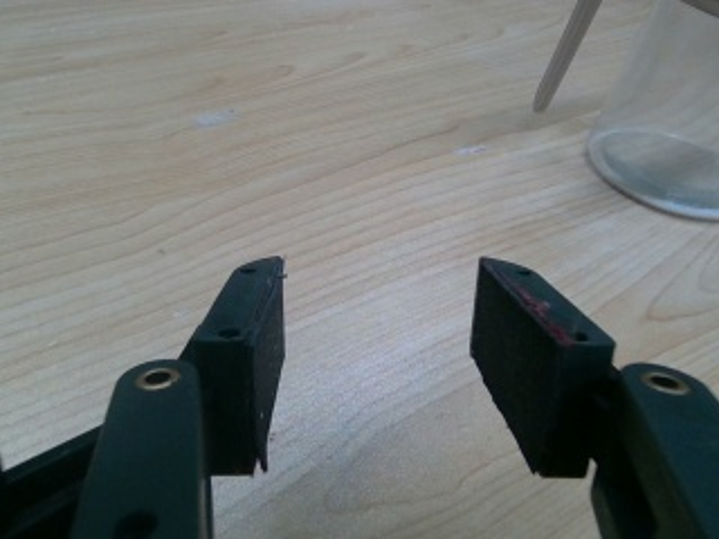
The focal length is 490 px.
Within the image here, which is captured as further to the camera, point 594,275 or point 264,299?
point 594,275

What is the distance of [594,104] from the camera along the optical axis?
0.931ft

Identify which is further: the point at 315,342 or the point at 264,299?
the point at 315,342

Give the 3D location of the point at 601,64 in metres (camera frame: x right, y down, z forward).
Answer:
(0.157, -0.134, 0.325)

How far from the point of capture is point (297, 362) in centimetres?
14.7

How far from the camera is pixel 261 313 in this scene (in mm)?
79

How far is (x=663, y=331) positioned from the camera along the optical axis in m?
0.170

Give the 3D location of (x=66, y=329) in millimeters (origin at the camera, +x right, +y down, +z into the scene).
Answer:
(-91, 19, 146)

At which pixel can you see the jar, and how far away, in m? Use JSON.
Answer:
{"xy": [699, 124], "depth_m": 0.193}

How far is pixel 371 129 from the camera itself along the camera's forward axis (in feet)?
0.798

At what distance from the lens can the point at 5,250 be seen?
0.165 metres

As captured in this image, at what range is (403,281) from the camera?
175 mm

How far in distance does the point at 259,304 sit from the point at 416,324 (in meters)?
0.089

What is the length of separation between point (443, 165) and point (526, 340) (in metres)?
0.157

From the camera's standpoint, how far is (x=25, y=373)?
134 millimetres

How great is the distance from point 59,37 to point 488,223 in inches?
10.87

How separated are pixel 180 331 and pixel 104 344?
23mm
